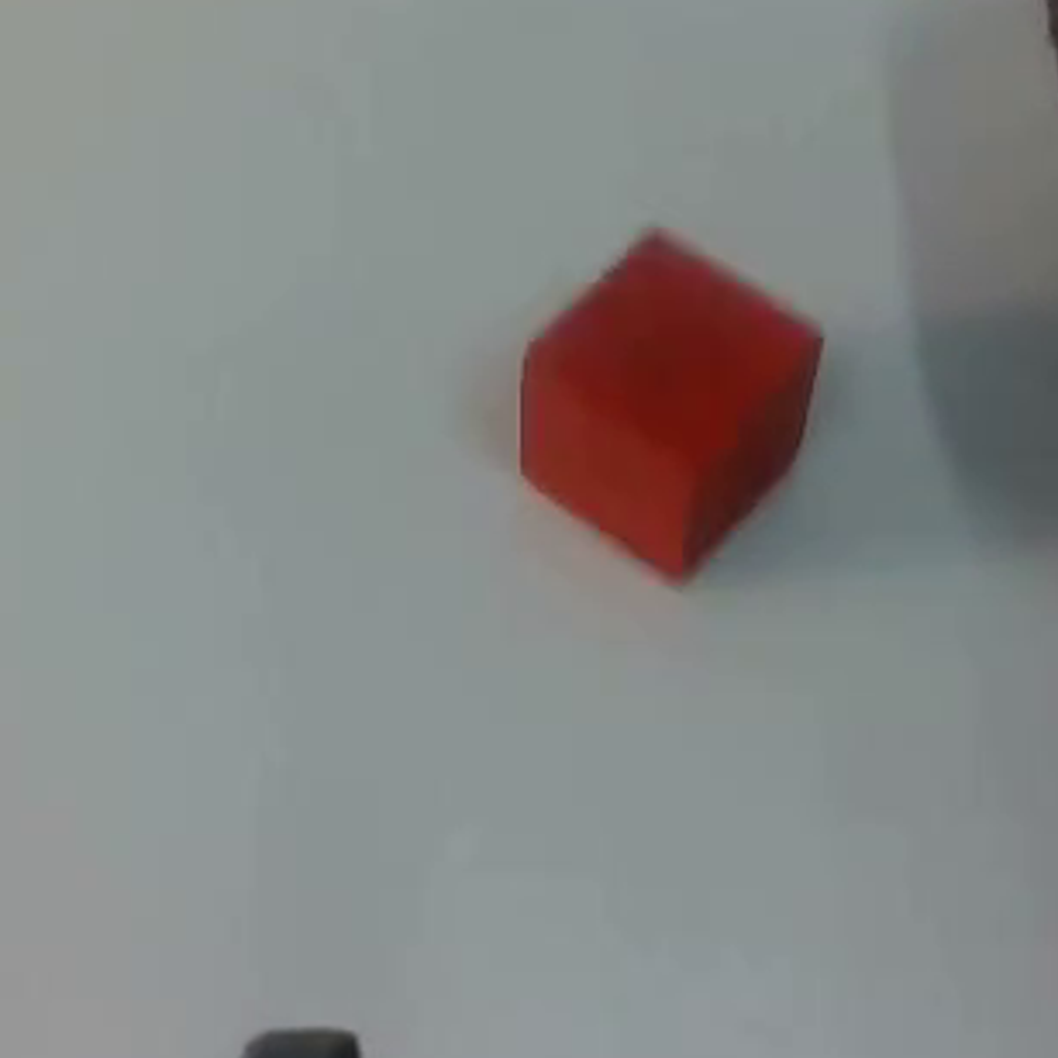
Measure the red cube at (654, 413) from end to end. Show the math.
Actual size ≈ 6.5 cm
Edges: (584, 519), (740, 284)
Size in the image = √((740 - 584)² + (519 - 284)²) = 282 px
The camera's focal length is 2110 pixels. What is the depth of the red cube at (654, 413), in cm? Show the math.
Depth = focal length × actual size / size in the image = 2110 × 6.5 / 282 = 48.6 cm
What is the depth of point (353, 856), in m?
0.461
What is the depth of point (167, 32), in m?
0.597
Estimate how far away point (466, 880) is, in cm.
45.7
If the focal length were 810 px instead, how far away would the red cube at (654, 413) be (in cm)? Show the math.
Depth = focal length × actual size / size in the image = 810 × 6.5 / 282 = 18.7 cm
